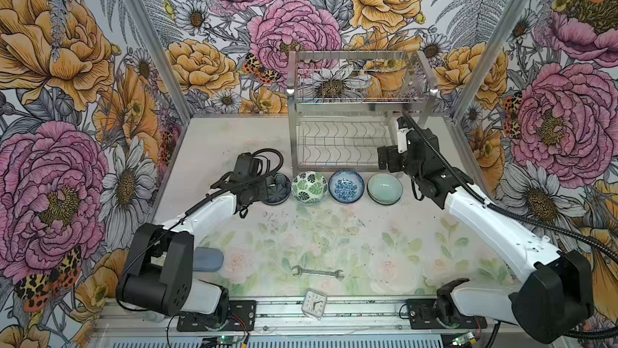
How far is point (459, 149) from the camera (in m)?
1.152
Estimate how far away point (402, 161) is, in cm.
71.3
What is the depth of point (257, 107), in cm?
123.8
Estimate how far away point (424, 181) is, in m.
0.601
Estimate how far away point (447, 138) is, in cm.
116.6
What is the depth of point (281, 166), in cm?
73.8
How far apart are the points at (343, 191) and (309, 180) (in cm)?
12.3
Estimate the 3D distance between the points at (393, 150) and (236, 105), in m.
0.747
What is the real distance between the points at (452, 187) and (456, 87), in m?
0.766
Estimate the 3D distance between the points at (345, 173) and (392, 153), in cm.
25.1
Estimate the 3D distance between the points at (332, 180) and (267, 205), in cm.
22.7
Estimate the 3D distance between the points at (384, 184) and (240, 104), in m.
0.684
